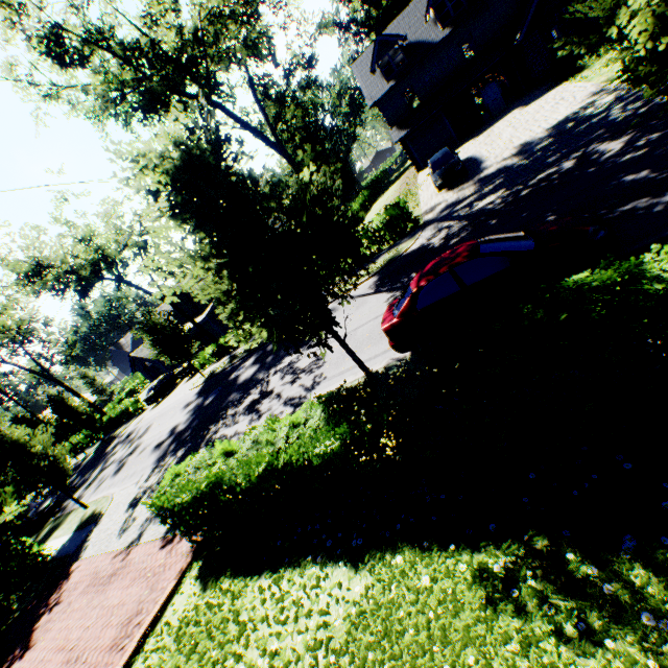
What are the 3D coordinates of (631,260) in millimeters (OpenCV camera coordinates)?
(3267, -807, 3662)

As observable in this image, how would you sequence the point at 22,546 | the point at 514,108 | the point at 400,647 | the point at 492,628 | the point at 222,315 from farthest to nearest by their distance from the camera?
the point at 514,108, the point at 22,546, the point at 222,315, the point at 400,647, the point at 492,628

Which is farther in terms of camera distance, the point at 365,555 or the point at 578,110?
the point at 578,110

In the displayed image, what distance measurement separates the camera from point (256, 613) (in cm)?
525

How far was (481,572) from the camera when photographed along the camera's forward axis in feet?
12.1

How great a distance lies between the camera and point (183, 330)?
24844 millimetres

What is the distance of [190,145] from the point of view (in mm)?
5289

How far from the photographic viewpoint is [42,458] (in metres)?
16.9

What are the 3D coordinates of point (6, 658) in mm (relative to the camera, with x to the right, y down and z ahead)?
(-9368, 9279, 9562)

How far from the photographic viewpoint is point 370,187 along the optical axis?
52000 mm

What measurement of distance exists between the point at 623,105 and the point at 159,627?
2149 cm

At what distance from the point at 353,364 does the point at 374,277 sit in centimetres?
768

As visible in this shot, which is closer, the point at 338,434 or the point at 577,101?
the point at 338,434

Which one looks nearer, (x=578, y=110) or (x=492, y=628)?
(x=492, y=628)

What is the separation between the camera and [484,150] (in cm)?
2100

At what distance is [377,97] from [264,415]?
2886 centimetres

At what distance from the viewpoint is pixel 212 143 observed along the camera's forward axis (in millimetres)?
5844

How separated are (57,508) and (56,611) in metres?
17.9

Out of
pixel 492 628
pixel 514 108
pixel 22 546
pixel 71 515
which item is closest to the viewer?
pixel 492 628

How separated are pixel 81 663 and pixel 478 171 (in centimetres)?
2432

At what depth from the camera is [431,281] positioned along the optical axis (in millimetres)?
7375

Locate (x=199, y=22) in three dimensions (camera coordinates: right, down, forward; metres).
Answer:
(-6.23, -14.48, 15.52)

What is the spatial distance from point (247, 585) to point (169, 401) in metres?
25.6
